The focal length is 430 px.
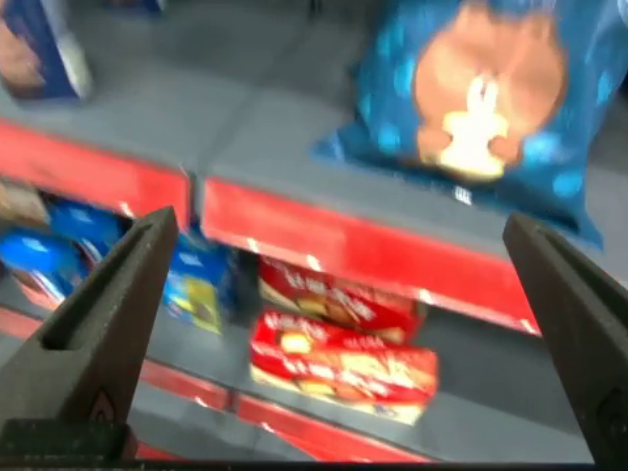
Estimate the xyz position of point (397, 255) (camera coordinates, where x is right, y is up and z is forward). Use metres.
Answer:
(0.056, -0.014, 0.291)

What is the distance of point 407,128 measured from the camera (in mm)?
273

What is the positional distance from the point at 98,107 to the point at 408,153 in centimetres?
24.8

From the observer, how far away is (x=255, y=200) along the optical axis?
29.9 cm

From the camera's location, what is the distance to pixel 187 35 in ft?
1.42

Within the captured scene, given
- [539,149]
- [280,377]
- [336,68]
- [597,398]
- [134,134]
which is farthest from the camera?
[280,377]

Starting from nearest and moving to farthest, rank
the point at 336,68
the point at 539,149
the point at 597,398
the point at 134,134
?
the point at 597,398, the point at 539,149, the point at 134,134, the point at 336,68

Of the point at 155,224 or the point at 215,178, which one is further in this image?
the point at 215,178

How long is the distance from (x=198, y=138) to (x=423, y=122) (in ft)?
0.55

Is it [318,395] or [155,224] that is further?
[318,395]

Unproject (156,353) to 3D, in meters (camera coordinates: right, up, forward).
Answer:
(-0.235, -0.177, 0.638)

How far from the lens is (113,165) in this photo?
314 millimetres

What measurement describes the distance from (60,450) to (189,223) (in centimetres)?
27.3

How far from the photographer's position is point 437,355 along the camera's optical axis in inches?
26.46

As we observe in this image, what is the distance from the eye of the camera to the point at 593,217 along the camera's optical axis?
0.31 metres

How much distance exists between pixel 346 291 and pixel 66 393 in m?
0.55

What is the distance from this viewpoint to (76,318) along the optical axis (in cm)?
8.2

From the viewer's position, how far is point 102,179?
12.60 inches

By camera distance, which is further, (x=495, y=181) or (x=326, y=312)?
(x=326, y=312)

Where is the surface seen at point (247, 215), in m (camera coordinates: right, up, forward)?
(-0.047, 0.014, 0.303)

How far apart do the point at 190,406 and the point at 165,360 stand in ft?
0.92

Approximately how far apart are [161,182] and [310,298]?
0.38m

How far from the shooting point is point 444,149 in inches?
10.73
